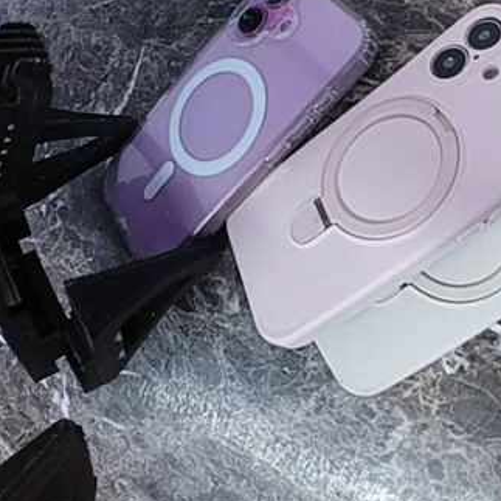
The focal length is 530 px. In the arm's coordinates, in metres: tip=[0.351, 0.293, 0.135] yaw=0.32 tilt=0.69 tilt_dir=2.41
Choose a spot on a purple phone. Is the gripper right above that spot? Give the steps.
Purple phone: at (292, 50)
Spot straight below the gripper: (415, 359)
Error right in the image ≈ -0.048 m
Error up in the image ≈ 0.128 m
Image right, in the arm's axes = (cos(yaw), sin(yaw)) = (cos(0.32), sin(0.32)) = (0.949, 0.315)
Image up, in the arm's axes = (-sin(yaw), cos(yaw)) = (-0.315, 0.949)
Move = error right × image right + error up × image up = -0.048 × (0.949, 0.315) + 0.128 × (-0.315, 0.949) = (-0.086, 0.106) m
Goal = tip + move = (0.351, 0.293) + (-0.086, 0.106) = (0.265, 0.399) m
Distance to move = √((-0.086)² + 0.106²) = 0.136 m
Lined up (within 0.02 m)? 0.136 ≥ 0.02, so no
